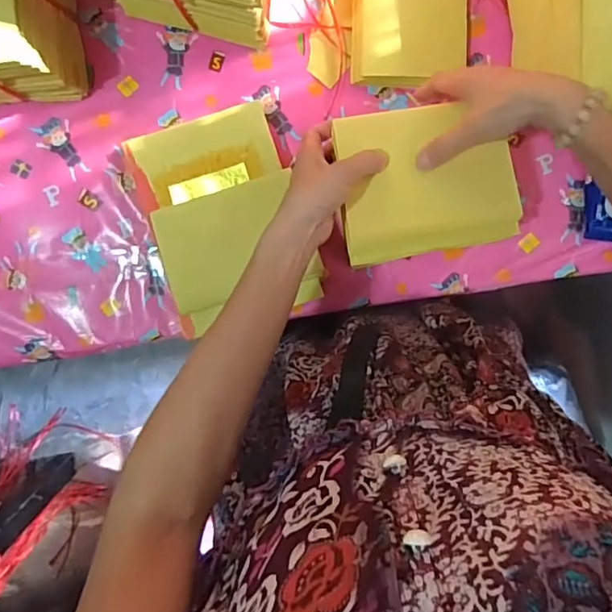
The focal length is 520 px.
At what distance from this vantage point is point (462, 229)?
47.4cm

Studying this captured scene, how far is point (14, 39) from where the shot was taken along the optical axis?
1.487 ft

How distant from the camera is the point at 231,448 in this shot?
1.268ft

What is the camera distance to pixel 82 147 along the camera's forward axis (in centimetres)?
58.7

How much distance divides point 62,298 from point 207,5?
374mm

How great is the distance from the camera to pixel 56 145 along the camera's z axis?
1.924 ft

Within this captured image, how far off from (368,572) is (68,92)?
21.19 inches

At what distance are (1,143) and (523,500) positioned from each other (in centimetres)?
62.9

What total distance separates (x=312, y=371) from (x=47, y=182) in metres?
0.378

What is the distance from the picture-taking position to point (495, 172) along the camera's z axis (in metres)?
0.452

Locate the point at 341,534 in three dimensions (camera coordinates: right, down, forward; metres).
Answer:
(0.016, 0.100, 0.256)

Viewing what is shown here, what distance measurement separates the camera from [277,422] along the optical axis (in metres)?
0.489

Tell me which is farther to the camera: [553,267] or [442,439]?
[553,267]

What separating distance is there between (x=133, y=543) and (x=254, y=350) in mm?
136

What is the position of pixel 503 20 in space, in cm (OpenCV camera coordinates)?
(22.8, -33.2, 54.8)

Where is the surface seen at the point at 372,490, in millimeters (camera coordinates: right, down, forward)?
(35, 92, 289)

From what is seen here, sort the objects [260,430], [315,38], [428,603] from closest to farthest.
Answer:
[428,603] → [260,430] → [315,38]

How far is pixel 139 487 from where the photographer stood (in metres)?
0.338

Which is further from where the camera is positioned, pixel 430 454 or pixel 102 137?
pixel 102 137

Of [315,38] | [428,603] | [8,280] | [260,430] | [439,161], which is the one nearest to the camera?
[428,603]

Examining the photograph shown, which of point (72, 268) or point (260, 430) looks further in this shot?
point (72, 268)

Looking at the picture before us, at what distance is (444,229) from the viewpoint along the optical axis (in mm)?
475

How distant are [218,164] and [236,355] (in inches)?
10.55
